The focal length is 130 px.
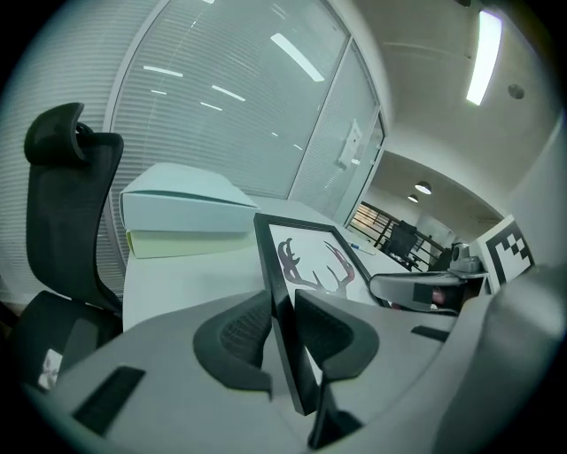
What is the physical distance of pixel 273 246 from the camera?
137mm

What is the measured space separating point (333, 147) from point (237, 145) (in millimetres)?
953

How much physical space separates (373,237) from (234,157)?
10.451ft

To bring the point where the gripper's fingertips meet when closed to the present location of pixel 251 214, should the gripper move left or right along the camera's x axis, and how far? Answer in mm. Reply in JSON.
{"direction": "left", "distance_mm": 77}

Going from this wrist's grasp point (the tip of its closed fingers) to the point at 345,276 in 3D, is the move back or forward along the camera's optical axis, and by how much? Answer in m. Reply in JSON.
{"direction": "forward", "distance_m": 0.035}

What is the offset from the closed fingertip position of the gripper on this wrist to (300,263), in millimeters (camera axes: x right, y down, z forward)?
(9, -14, 28)

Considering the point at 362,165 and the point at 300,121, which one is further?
the point at 362,165

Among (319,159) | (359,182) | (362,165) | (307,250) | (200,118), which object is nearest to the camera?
(307,250)

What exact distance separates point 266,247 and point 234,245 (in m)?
0.196

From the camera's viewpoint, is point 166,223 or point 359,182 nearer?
point 166,223

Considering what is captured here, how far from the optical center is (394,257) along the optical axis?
1.882 meters

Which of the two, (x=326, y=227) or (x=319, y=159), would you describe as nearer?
(x=326, y=227)

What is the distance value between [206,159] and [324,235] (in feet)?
2.179

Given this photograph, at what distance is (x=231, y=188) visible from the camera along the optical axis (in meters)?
0.330

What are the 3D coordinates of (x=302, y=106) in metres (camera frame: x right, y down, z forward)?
(0.120, -0.789, 0.710)

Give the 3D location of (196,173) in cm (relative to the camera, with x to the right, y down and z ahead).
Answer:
(-26.2, -15.7, 34.3)

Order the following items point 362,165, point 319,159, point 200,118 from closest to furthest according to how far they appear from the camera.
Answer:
point 200,118 < point 319,159 < point 362,165

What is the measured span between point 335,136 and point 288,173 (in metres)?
0.642

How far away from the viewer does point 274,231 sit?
0.504 ft

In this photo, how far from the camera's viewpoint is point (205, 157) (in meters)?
0.549

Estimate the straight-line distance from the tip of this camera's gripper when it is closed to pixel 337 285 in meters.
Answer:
0.058

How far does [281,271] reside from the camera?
0.401 ft

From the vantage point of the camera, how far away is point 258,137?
668 millimetres

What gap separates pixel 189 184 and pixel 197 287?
0.192 metres

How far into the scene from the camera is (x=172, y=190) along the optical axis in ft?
0.557

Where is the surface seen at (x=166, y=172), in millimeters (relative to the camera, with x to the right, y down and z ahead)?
(-289, -132, 255)

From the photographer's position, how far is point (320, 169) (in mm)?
1186
